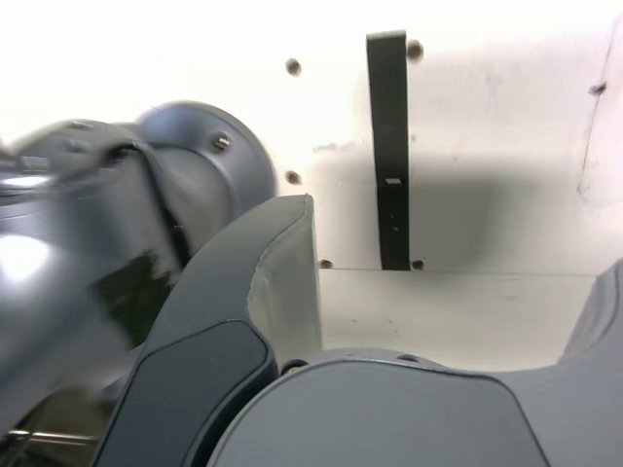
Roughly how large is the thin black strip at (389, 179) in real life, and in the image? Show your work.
Real size ≈ 14.9 cm
Endpoints: (386, 32), (391, 270)
Apparent size = √((391 − 386)² + (270 − 32)²) = 238 px
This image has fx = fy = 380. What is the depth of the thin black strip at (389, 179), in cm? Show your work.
Depth = focal length × real size / apparent size = 380 × 14.9 / 238 = 23.8 cm
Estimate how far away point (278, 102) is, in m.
0.221
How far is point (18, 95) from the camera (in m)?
0.254
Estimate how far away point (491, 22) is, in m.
0.179
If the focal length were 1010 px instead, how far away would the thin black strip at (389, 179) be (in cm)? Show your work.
Depth = focal length × real size / apparent size = 1010 × 14.9 / 238 = 63.2 cm
